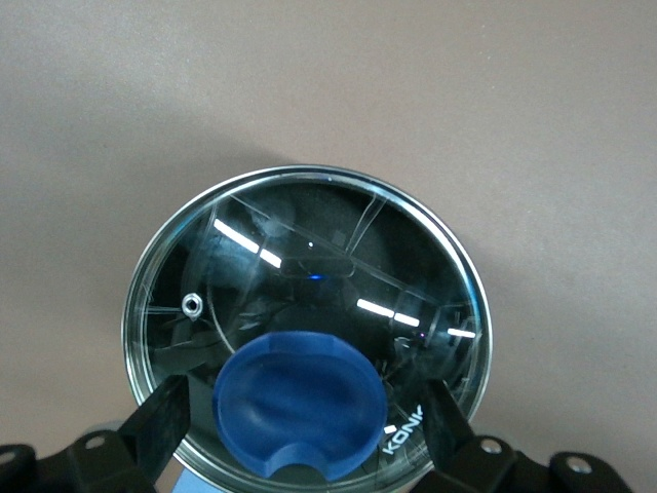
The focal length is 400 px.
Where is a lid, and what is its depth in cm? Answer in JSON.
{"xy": [322, 251], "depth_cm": 23.5}
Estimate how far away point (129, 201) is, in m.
0.259
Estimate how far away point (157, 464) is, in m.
0.123
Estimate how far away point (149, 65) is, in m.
0.244
